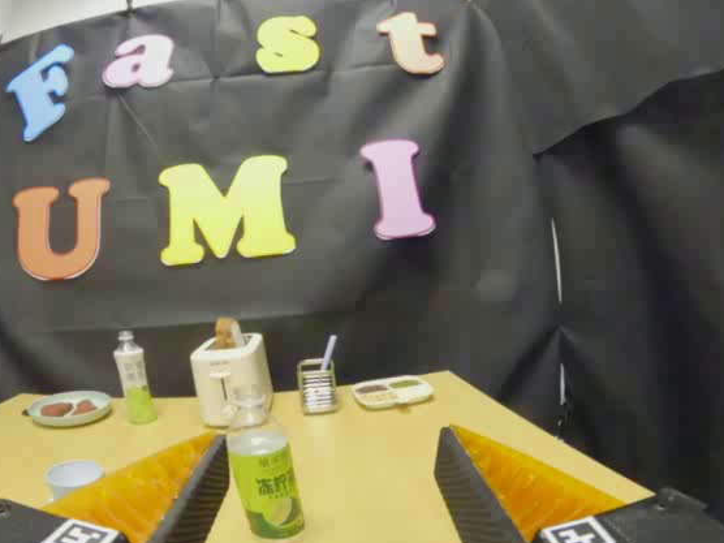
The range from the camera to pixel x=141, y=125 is 0.98 m.
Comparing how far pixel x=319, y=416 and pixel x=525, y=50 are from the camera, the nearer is pixel x=319, y=416.
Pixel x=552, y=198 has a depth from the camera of 1.04 m.
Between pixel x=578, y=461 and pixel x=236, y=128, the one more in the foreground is pixel x=578, y=461.
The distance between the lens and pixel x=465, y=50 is 1.08 m.
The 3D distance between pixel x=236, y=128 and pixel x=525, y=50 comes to 0.86 m.
